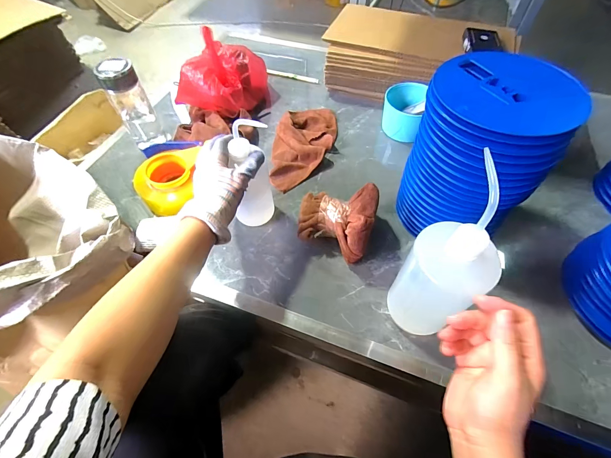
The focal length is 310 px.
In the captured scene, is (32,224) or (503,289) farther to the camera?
(32,224)

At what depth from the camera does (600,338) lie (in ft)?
1.432

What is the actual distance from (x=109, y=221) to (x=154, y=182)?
0.126m

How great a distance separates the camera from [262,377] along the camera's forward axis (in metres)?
0.823

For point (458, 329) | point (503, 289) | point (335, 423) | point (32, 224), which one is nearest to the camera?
point (458, 329)

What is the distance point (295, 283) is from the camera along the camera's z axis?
1.624 feet

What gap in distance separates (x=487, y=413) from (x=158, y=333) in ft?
0.984

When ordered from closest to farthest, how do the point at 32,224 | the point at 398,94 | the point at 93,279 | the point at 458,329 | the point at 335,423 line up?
the point at 458,329 < the point at 93,279 < the point at 32,224 < the point at 398,94 < the point at 335,423

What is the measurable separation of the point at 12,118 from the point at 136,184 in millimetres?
1366

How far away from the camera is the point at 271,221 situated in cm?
56.4

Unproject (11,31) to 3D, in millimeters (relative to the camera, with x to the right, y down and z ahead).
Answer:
(-1205, -811, 1256)

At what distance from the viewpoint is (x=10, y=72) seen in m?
1.303

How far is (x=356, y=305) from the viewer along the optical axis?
1.547 ft

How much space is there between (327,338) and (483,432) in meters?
0.227

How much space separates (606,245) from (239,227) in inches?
21.57

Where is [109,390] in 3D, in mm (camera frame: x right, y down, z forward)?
(-163, 135, 255)

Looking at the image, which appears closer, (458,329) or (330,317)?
(458,329)

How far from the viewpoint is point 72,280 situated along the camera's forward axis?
414mm

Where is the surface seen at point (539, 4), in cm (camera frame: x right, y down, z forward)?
(71.1, -68.2, 93.3)

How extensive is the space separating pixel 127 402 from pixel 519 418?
0.326 m

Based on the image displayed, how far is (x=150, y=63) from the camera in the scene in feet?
5.562

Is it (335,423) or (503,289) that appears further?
(335,423)

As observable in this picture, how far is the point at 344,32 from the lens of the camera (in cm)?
70.8
